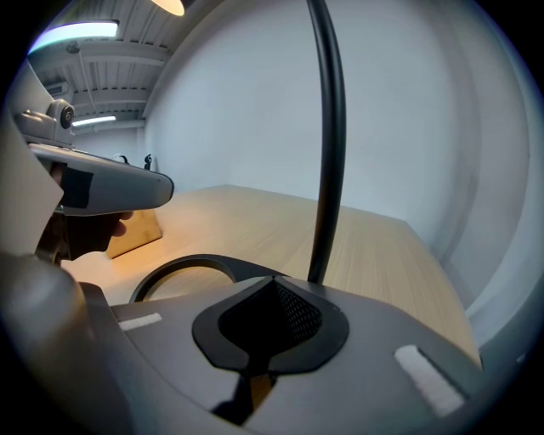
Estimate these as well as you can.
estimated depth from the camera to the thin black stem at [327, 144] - 49 mm
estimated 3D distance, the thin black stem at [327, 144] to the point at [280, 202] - 441 mm
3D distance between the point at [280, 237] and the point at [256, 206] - 204 mm
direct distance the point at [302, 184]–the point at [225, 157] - 578 mm
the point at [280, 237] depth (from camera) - 253 mm
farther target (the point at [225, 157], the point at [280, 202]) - the point at [225, 157]
